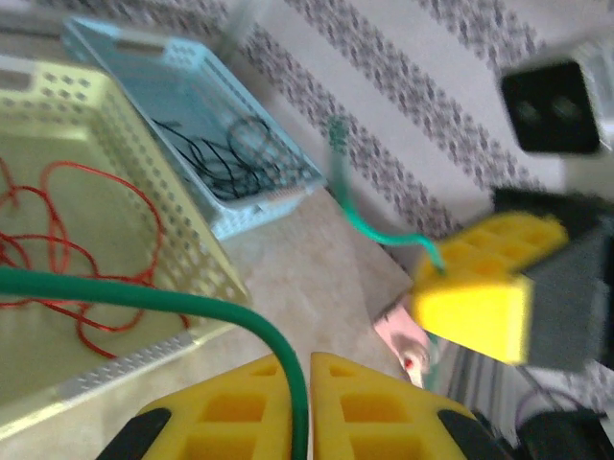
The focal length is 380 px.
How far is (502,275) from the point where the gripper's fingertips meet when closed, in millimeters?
83

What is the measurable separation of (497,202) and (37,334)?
313 mm

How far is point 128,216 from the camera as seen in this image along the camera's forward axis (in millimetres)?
380

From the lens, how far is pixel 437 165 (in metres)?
0.65

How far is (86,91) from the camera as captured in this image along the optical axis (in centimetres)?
37.2

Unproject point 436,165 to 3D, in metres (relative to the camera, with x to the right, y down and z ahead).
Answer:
(0.234, -0.117, 0.648)

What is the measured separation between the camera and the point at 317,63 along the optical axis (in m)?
0.70

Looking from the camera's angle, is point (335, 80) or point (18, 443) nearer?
point (18, 443)

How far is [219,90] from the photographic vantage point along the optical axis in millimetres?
567

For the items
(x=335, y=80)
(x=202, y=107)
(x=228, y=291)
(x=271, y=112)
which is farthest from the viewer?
(x=271, y=112)

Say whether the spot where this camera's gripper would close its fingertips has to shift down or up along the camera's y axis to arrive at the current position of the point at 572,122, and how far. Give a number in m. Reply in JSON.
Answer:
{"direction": "up", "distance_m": 0.078}

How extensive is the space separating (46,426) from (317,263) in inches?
13.68

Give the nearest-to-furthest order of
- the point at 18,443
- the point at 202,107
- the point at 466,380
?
the point at 18,443, the point at 466,380, the point at 202,107

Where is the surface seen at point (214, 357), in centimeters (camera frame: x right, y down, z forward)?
(-7.8, 11.3, 34.0)

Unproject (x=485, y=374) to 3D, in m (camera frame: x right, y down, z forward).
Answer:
(0.292, 0.222, 0.589)

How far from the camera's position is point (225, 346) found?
35.5 cm

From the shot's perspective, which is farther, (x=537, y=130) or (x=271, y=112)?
(x=271, y=112)

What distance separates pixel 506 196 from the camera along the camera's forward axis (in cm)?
19.3

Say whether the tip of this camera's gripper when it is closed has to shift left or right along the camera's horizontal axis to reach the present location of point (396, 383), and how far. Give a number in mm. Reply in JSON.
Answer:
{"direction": "right", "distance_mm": 18}

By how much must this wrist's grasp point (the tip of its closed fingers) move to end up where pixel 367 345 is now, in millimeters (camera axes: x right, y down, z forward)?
(83, 106, 378)

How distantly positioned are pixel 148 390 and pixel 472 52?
621mm

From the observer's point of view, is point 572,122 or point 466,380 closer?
point 572,122

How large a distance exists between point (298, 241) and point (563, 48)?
40.7 centimetres

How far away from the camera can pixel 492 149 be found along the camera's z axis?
1.963 feet

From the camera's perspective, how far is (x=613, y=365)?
152 mm

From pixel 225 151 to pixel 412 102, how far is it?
1.070ft

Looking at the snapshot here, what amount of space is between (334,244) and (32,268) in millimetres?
386
